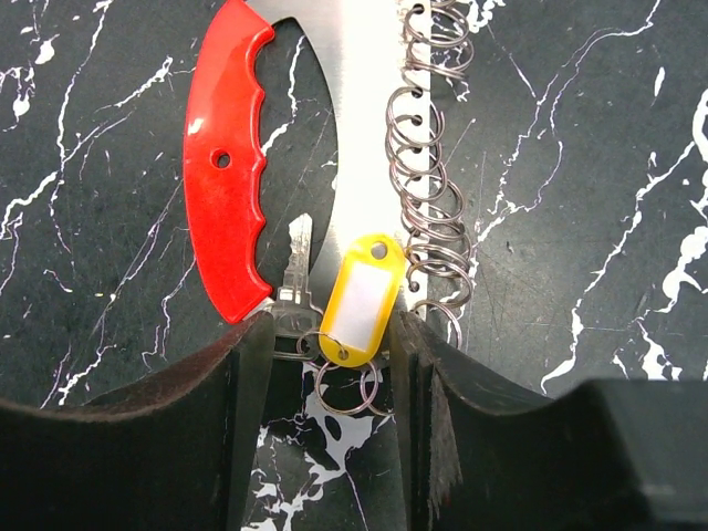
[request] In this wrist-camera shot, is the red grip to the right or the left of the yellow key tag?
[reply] Left
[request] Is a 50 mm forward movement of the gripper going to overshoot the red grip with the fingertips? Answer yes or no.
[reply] Yes
